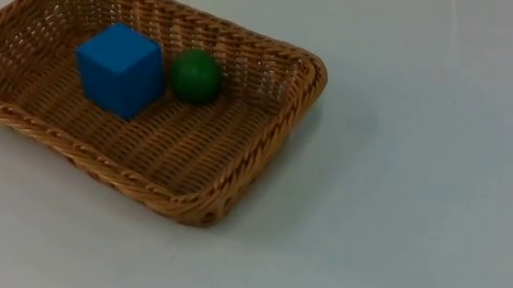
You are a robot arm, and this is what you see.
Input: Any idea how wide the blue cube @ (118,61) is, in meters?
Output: 0.080 m
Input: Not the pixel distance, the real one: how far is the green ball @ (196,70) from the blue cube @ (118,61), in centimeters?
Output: 6.5 cm
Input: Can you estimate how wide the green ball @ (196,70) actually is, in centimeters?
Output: 4.3 cm
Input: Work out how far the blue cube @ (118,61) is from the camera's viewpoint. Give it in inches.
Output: 20.6 in
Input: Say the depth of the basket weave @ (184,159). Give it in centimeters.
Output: 52.8 cm
